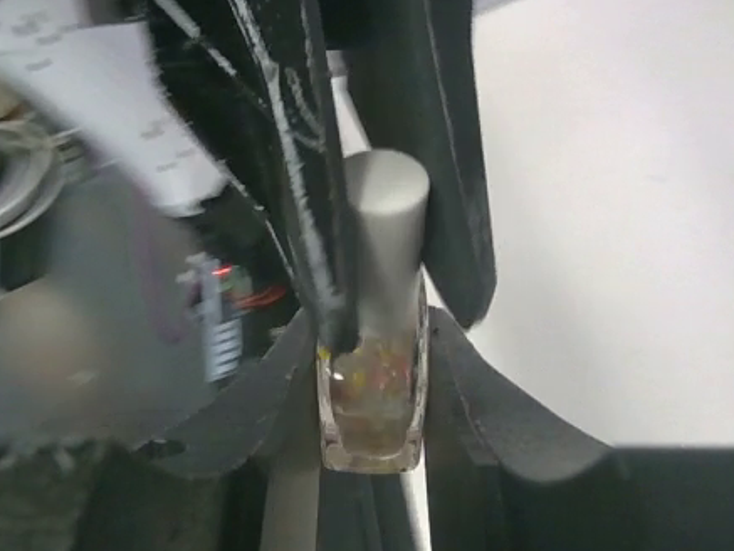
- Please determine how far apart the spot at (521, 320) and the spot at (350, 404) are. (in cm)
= 43.0
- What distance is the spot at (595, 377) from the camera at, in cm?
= 49.3
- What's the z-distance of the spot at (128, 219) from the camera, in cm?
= 78.0
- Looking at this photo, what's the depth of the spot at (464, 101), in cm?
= 9.8
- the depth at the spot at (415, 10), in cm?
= 9.4
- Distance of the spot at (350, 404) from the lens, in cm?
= 12.8
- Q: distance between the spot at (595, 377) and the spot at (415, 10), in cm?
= 44.6
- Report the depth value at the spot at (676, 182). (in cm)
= 54.3
